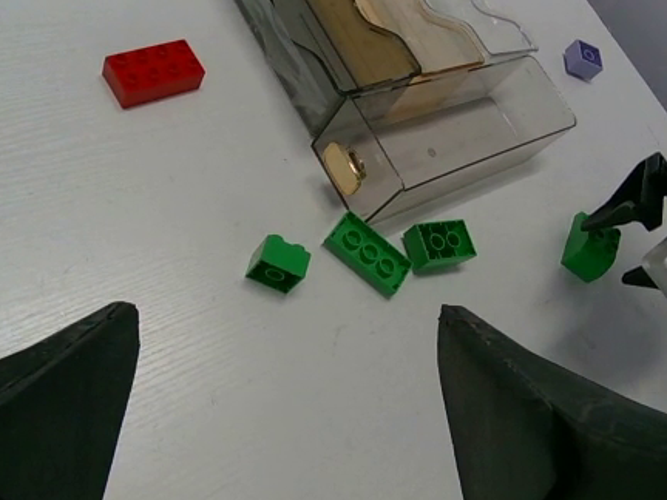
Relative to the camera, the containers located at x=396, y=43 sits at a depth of 47.0 centimetres.
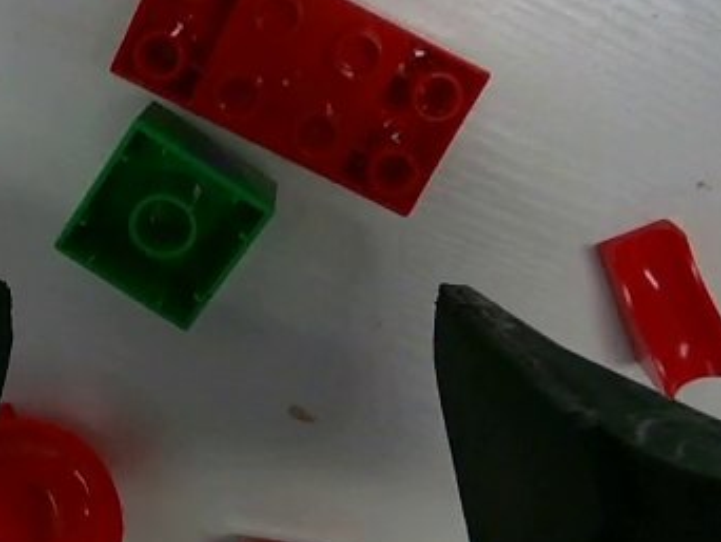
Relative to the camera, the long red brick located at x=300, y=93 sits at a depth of 15.2 centimetres.
